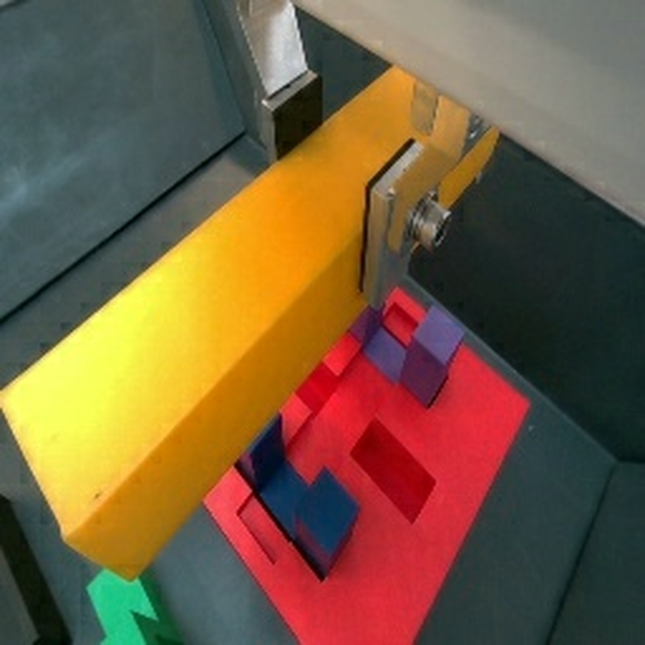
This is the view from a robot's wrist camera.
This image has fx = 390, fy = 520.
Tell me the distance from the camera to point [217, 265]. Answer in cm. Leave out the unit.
10.9
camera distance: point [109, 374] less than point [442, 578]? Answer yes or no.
Yes
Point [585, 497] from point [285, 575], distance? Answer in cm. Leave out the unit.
28.1
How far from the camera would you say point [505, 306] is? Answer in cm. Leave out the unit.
37.7
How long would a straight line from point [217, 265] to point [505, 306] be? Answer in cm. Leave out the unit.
34.1
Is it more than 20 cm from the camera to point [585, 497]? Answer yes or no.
Yes
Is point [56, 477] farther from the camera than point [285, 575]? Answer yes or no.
No
